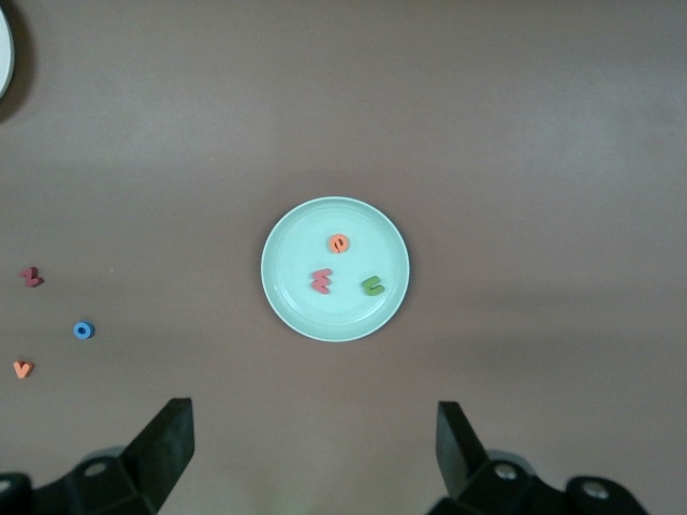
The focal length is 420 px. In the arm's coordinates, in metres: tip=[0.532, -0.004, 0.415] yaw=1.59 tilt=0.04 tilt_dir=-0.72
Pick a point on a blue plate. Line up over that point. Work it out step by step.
Blue plate: pixel (335, 295)
Spot straight below the gripper: (343, 259)
Offset right in the picture ≈ -0.011 m
Offset up in the picture ≈ -0.051 m
Picture right, in the arm's axes = (cos(yaw), sin(yaw)) = (cos(1.59), sin(1.59)) = (-0.019, 1.000)
Picture up, in the arm's axes = (-sin(yaw), cos(yaw)) = (-1.000, -0.019)
Move = offset right × picture right + offset up × picture up = -0.011 × (-0.019, 1.000) + (-0.051) × (-1.000, -0.019) = (0.051, -0.010) m
New position = tip + move = (0.532, -0.004) + (0.051, -0.010) = (0.583, -0.014) m
Distance to move = √(0.051² + (-0.010)²) = 0.052 m
Lined up already (within 0.02 m)? 0.052 ≥ 0.02, so no
